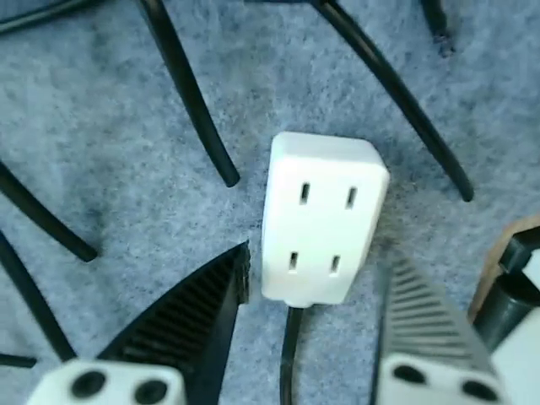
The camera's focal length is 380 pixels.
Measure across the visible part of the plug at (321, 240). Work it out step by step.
Real size ≈ 5.4 cm
Edge pixels: (314, 303), (333, 136)
Size in the image = sqrt((333 - 314)^2 + (303 - 136)^2) = 168 px
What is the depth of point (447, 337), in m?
0.088
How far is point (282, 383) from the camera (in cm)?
16.3
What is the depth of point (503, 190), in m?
0.126
